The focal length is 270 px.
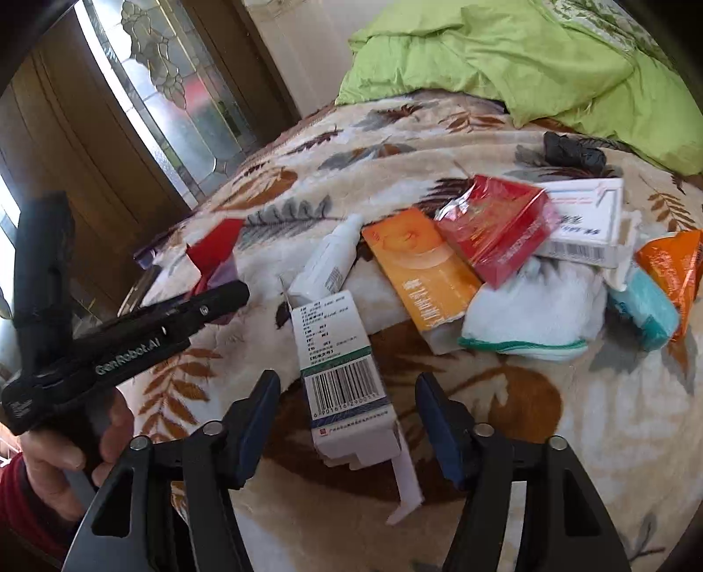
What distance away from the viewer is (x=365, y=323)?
0.557 ft

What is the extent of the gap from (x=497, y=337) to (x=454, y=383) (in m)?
0.03

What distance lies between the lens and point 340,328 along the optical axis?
125 millimetres

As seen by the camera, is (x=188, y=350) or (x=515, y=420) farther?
(x=188, y=350)

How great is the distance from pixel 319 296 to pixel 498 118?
0.42 m

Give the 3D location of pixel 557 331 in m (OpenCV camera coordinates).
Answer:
(0.093, 0.012, 0.093)

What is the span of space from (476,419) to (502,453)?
0.189ft

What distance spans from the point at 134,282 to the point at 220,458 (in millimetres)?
862

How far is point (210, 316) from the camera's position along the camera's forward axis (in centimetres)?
14.3

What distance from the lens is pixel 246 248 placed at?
27.3 centimetres

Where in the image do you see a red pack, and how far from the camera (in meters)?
(497, 229), 0.117 meters

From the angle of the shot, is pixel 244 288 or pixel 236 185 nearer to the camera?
pixel 244 288

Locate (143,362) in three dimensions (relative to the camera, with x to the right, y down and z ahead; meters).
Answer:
(-0.089, 0.026, 0.092)

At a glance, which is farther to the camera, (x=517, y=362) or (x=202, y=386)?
(x=202, y=386)

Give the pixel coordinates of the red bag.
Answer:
[215, 247]

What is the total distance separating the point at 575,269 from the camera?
0.10 meters

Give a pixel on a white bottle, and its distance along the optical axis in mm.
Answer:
(330, 260), 180 mm

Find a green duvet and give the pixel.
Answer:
[527,57]

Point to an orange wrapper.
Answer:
(672, 260)

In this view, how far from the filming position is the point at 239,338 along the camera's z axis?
0.19 metres

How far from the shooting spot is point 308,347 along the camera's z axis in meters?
0.12

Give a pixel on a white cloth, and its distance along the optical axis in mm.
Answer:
(532, 313), 108 mm

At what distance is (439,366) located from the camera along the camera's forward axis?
0.450 feet
